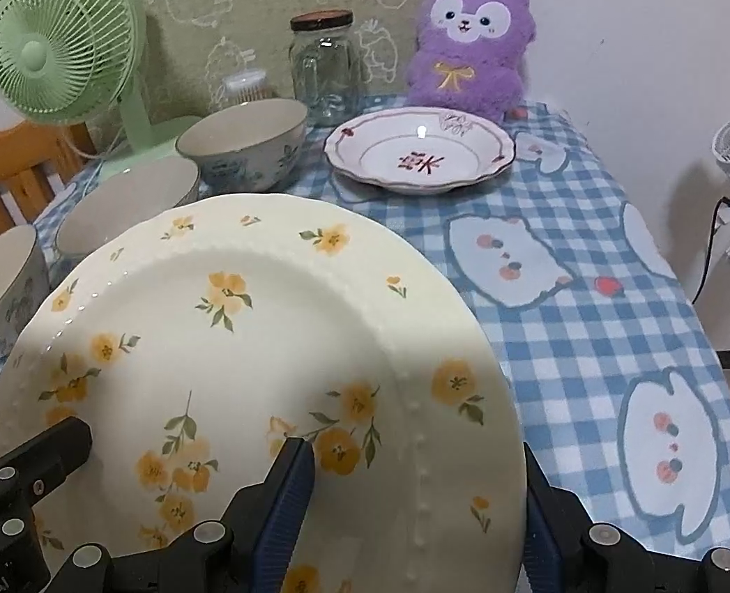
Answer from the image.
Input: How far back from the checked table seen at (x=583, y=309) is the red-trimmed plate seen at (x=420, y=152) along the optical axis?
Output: by 15 centimeters
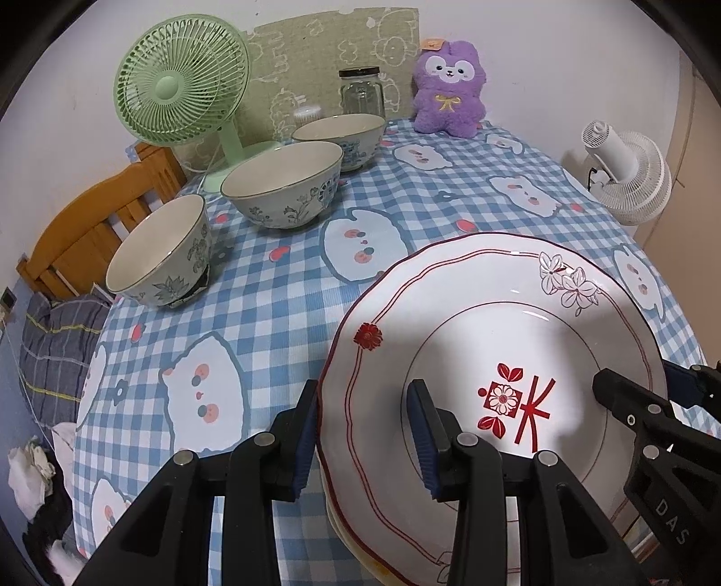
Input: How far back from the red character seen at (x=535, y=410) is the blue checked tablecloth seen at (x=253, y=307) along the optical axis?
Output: by 11 centimeters
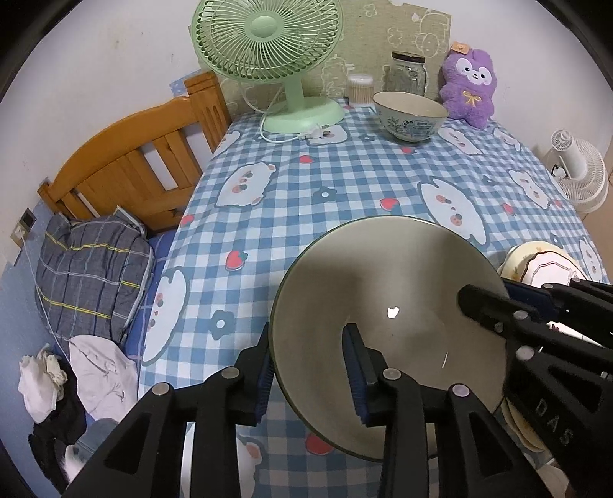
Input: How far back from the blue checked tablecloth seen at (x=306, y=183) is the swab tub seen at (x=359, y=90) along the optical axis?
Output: by 9 centimeters
